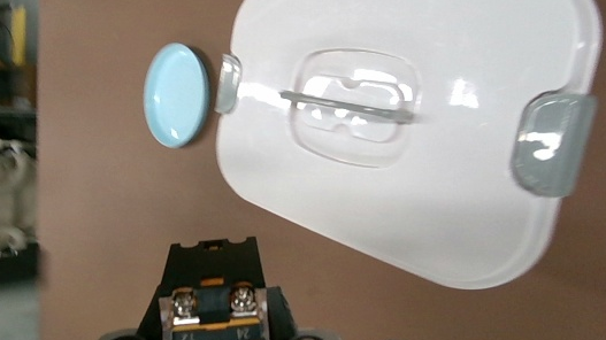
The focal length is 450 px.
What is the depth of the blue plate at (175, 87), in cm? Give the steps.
Physical size ≈ 18.1 cm
Opposite edges: (176, 44), (176, 147)
Size in pixels = 147 − 44 = 103 px
Depth = focal length × physical size / size in pixels = 450 × 18.1 / 103 = 79.1 cm
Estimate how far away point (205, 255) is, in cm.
14.1
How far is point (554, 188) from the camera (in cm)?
27.4
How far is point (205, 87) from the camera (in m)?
0.727
